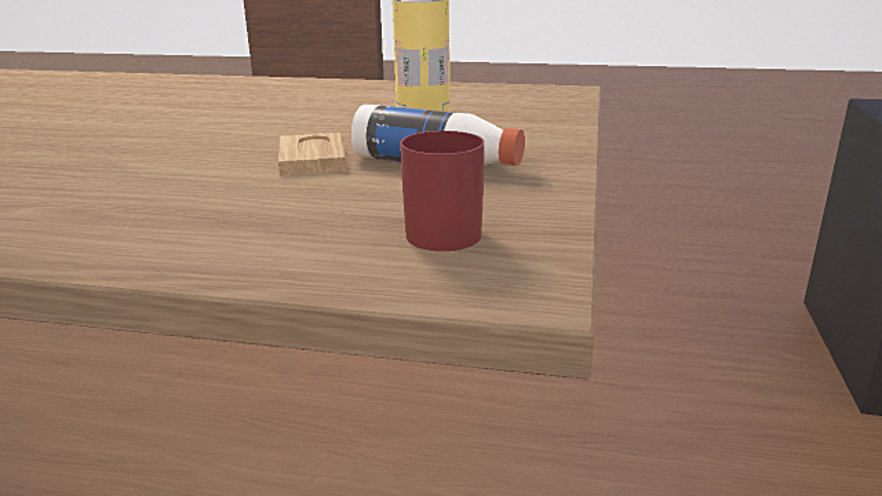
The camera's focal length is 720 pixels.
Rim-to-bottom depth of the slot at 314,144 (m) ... 0.003 m
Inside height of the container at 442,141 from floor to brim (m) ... 0.059 m
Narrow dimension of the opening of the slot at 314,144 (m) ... 0.028 m
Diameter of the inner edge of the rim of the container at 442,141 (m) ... 0.052 m
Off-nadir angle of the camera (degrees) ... 65°
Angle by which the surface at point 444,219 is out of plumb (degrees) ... 2°
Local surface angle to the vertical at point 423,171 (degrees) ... 0°
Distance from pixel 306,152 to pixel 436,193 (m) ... 0.229 m
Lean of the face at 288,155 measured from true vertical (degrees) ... 89°
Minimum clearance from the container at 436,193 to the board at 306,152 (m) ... 0.137 m
